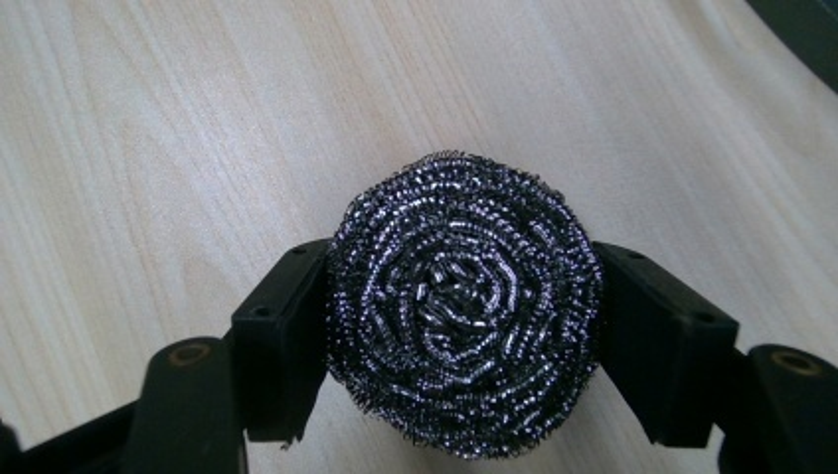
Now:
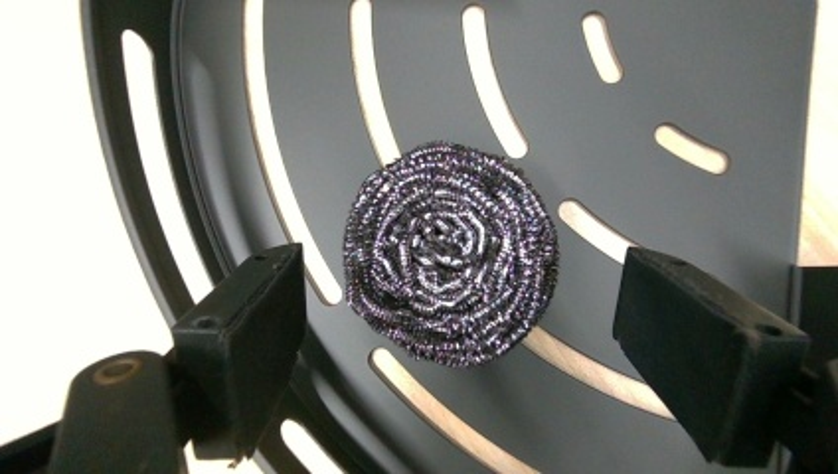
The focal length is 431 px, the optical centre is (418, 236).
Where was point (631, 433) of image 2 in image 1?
out of view
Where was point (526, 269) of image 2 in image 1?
moved
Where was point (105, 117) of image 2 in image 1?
out of view
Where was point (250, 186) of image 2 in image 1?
out of view
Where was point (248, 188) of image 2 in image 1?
out of view
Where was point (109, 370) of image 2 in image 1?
on the gripper
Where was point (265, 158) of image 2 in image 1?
out of view
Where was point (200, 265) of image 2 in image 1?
out of view
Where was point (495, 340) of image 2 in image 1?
moved
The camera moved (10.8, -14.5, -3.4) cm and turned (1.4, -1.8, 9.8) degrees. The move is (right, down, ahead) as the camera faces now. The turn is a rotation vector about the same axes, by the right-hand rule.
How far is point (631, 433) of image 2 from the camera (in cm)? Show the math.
In image 1: out of view, so can't triangulate
Depth ≈ 13.9 cm
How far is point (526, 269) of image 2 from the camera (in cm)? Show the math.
In image 1: it moved, so can't triangulate
Depth ≈ 11.1 cm
